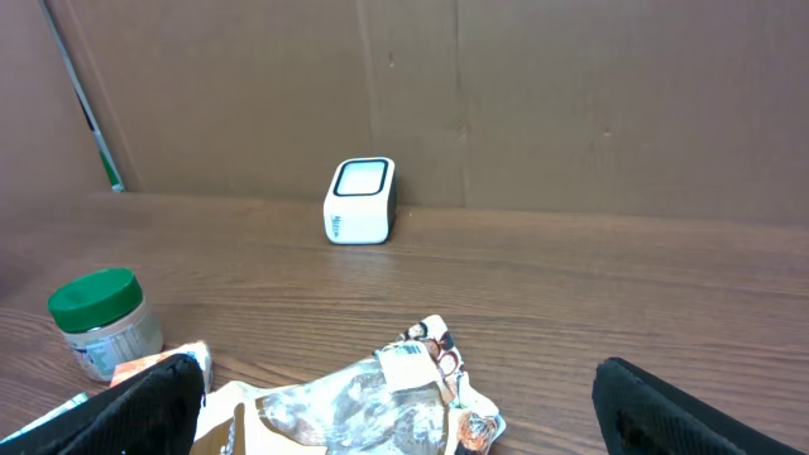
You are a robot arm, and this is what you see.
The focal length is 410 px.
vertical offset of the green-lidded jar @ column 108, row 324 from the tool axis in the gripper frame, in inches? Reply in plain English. The gripper's vertical error to the green-lidded jar @ column 108, row 324, expressed in its own frame, is 5.8 inches down.
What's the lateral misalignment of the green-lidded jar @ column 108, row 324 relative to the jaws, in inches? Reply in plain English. The arm's lateral step to align the jaws with the green-lidded jar @ column 108, row 324 is 9.9 inches to the left.
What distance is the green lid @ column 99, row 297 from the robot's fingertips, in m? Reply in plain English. Measured from the fingertips, the green lid @ column 99, row 297 is 0.358 metres away.
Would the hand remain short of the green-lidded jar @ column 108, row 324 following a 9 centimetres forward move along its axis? yes
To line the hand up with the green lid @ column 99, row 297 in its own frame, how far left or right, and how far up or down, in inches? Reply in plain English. The sideways and vertical offset from the gripper's axis to the green lid @ column 99, row 297 is 10.1 inches to the left and 5.0 inches down.
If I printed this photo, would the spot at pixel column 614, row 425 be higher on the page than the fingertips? No.
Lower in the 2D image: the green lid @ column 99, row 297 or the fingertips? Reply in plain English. The fingertips are lower in the 2D image.
